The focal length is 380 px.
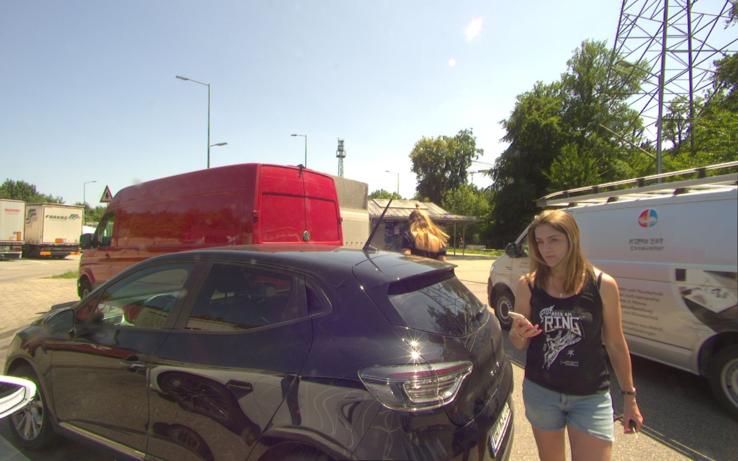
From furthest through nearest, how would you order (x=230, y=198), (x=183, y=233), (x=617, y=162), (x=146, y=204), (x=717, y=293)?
(x=617, y=162) > (x=146, y=204) > (x=183, y=233) > (x=230, y=198) > (x=717, y=293)

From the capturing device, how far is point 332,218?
605 centimetres

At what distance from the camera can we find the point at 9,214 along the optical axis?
24.8m

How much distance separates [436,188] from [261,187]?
201 ft

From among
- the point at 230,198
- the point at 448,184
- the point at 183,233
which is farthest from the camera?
the point at 448,184

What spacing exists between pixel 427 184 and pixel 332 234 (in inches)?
2481

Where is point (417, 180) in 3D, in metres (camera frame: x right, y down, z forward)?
(8.17, -9.33, 64.27)

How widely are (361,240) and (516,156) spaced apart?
1805 inches

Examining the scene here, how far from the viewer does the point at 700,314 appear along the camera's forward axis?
3377 millimetres

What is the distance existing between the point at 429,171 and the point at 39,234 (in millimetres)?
50380

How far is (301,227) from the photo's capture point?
5474 mm

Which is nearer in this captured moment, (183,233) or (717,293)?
(717,293)

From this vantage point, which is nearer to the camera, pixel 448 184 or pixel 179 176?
pixel 179 176

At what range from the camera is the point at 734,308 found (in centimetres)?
311

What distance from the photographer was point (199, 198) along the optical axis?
5674mm

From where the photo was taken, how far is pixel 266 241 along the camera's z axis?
5.01 meters

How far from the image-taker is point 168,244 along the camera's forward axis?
6.08m

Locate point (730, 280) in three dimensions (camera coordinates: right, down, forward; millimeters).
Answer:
(3040, 349, 3178)

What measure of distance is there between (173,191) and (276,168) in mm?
2107

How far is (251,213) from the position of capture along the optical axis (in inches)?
194

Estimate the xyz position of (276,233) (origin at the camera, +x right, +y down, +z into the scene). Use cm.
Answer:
(-126, -6, 512)

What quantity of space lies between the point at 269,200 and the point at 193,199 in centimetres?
147

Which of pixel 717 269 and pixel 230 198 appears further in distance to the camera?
pixel 230 198
